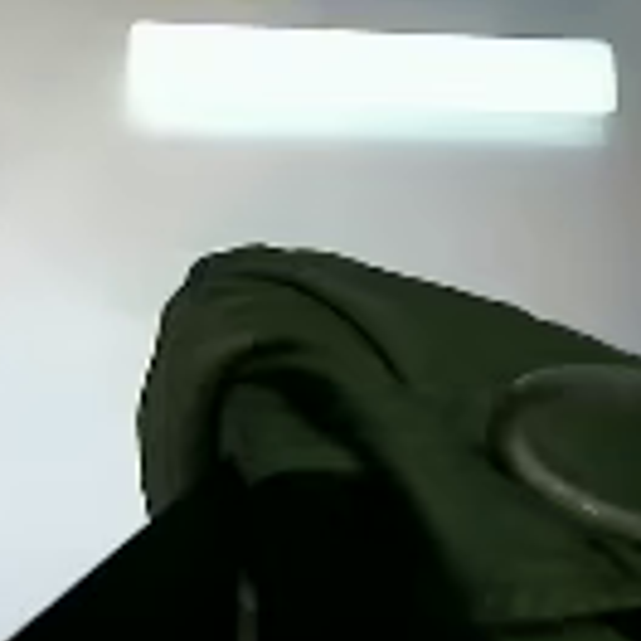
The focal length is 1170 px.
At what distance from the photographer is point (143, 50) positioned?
378 mm

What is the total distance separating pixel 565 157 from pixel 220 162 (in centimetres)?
11.9

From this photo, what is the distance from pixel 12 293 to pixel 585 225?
19.2 centimetres

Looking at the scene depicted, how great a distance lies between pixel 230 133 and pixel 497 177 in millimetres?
92

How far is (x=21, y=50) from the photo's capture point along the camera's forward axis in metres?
0.367

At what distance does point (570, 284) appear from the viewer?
398 mm

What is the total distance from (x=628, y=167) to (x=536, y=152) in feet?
0.109

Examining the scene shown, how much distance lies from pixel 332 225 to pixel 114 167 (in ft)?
0.241

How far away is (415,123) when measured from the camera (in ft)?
1.300

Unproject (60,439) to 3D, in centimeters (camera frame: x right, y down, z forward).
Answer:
(-8.0, 3.7, 35.4)

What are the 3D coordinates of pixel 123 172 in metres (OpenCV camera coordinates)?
(-0.063, -0.048, 0.370)

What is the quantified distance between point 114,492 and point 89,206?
9.1 centimetres

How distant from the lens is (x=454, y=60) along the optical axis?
40.3 centimetres

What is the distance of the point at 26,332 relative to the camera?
1.167ft

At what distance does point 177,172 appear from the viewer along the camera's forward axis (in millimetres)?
375

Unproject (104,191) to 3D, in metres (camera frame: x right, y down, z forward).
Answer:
(-0.069, -0.041, 0.368)

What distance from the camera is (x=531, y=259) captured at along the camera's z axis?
39.6cm

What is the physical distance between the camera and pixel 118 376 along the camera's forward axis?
1.183ft
